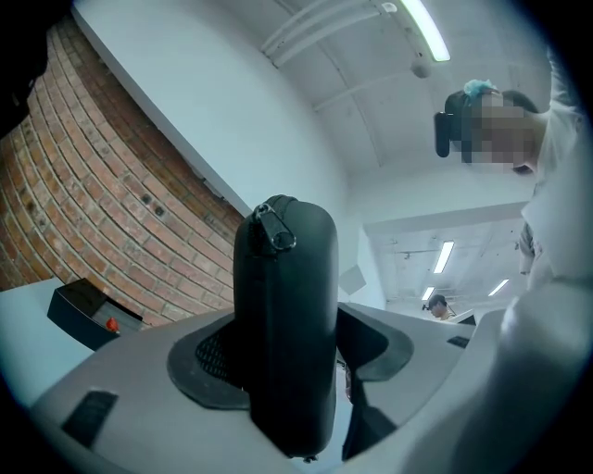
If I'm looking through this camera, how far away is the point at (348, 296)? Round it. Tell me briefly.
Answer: The point at (348, 296) sits 131 cm from the camera.
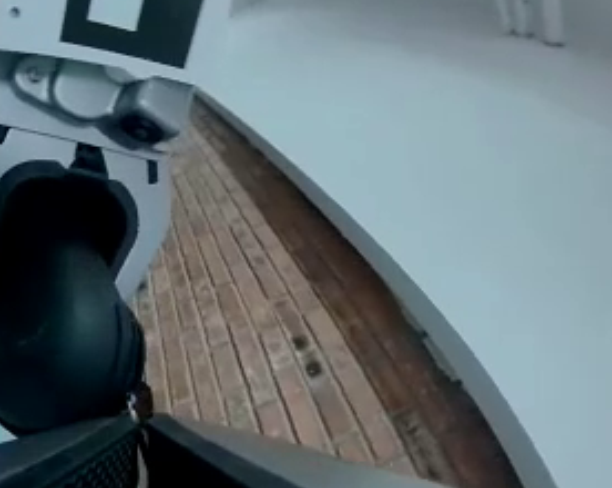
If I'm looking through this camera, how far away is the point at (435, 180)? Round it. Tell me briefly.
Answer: The point at (435, 180) sits 90 cm from the camera.
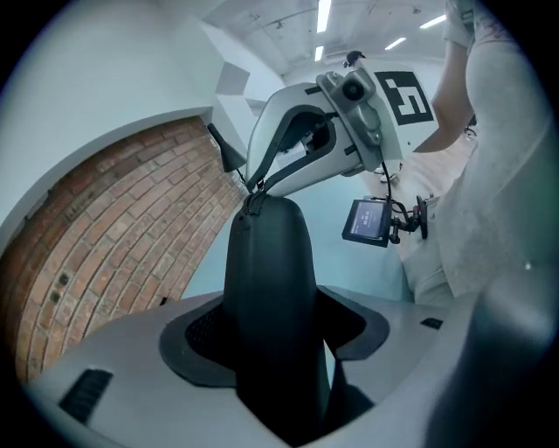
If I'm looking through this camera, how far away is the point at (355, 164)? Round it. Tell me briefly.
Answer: The point at (355, 164) sits 10 cm from the camera.
